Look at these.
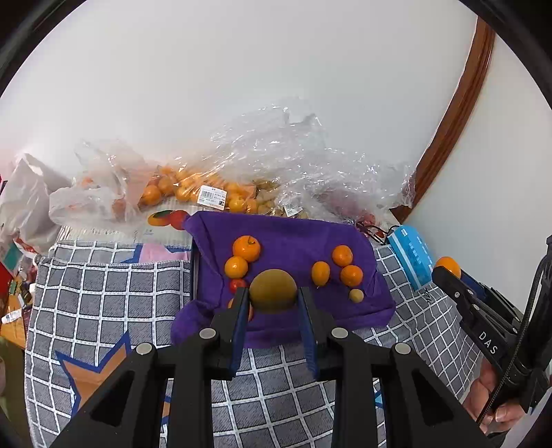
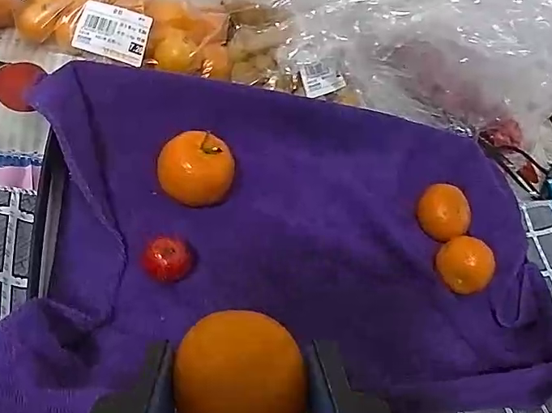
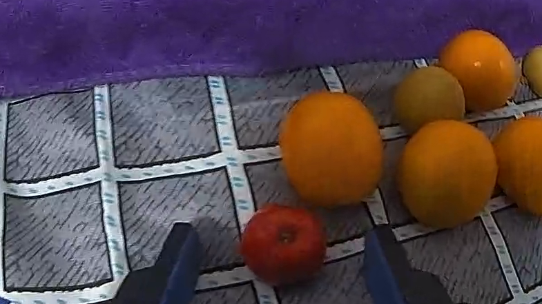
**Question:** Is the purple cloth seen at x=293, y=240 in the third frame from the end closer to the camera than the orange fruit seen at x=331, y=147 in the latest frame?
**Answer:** no

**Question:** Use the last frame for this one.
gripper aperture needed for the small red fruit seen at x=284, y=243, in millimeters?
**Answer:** approx. 24 mm

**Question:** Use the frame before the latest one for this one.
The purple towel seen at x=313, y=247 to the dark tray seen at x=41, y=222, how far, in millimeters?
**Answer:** approx. 159 mm

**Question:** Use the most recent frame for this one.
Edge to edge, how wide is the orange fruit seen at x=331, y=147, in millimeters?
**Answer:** approx. 31 mm

